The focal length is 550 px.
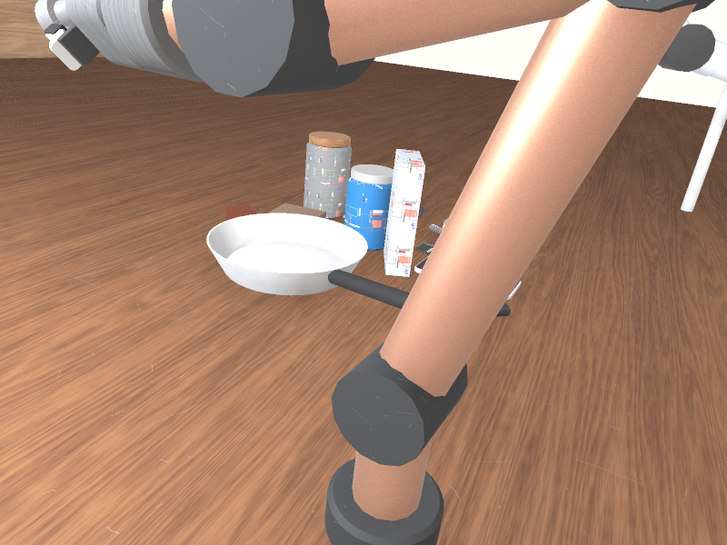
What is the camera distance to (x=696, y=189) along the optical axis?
4.454 feet

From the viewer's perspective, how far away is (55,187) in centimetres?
107.5

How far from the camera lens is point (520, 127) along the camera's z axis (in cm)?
25.9

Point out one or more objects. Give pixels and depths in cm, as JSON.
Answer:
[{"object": "jar", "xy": [327, 173], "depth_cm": 101.6}, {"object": "pan", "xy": [295, 253], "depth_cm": 88.6}, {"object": "box", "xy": [403, 212], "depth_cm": 81.2}]

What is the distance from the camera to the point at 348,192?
917mm

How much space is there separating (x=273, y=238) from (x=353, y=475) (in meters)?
0.560

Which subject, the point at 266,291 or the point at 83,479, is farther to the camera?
the point at 266,291

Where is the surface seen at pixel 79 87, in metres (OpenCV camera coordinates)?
(-1.128, -0.735, 2.185)

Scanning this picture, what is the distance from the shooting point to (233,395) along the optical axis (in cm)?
55.5

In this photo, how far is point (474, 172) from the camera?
28.9 cm

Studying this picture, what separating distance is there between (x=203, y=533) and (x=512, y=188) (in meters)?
0.334

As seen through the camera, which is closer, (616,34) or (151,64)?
(616,34)

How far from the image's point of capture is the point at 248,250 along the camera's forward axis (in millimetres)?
881

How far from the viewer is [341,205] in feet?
3.471

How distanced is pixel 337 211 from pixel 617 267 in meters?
0.521

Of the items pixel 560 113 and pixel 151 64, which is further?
pixel 151 64

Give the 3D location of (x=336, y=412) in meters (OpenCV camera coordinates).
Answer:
(-0.018, 0.093, 0.364)

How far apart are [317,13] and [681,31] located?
1.123 m
